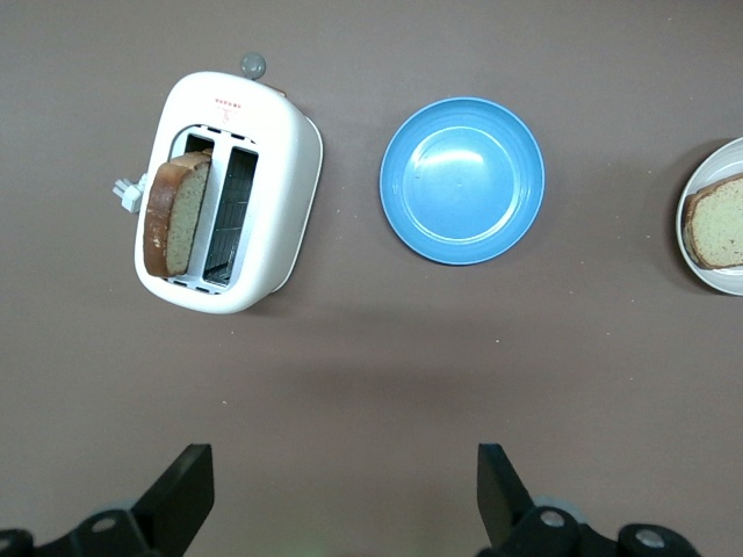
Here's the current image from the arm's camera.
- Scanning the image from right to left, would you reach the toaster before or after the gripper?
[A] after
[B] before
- A
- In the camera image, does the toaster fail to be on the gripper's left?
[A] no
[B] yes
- A
